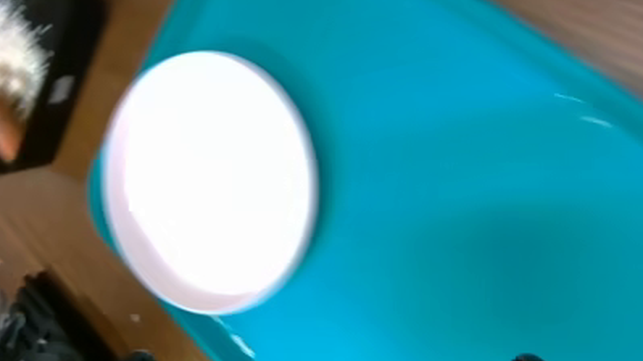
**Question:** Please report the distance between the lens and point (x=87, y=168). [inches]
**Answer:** 18.2 in

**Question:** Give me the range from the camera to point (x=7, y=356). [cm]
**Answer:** 48.5 cm

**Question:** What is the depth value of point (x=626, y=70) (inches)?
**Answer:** 10.8 in

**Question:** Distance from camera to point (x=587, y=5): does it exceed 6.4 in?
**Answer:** yep

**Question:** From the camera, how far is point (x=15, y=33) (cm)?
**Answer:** 49.3 cm

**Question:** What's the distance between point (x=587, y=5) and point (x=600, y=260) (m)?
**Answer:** 0.140 m

